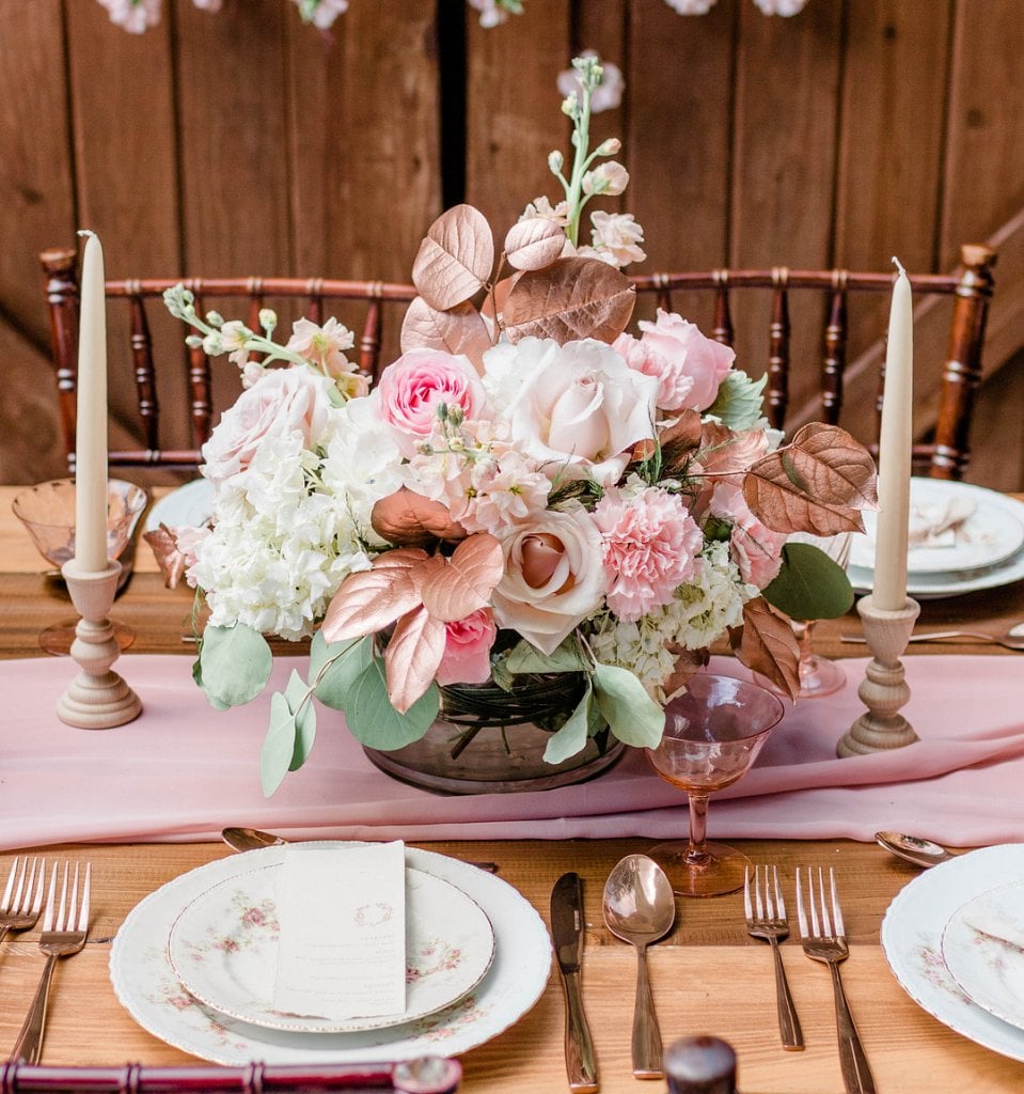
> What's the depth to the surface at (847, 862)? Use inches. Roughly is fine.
Approx. 56 inches
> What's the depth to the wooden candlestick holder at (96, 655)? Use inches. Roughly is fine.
Approx. 62 inches
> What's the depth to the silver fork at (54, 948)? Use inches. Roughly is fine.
Approx. 51 inches
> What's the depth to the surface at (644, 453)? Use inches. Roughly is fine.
Approx. 54 inches
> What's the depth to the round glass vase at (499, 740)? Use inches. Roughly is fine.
Approx. 58 inches
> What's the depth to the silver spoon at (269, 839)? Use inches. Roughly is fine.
Approx. 56 inches
